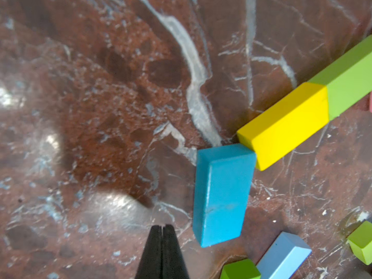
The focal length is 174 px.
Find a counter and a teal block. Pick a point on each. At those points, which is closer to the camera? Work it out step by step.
Counter: pixel (50, 116), depth ≈ 7.3 cm
Teal block: pixel (220, 194), depth ≈ 9.7 cm
Comparison: 7.3 < 9.7
Answer: counter
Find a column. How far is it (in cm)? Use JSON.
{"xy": [357, 69], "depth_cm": 9.5}
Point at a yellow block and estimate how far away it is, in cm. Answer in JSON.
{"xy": [285, 124], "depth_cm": 9.5}
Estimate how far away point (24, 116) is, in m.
0.070
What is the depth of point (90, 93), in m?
0.074
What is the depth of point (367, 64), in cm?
9.5
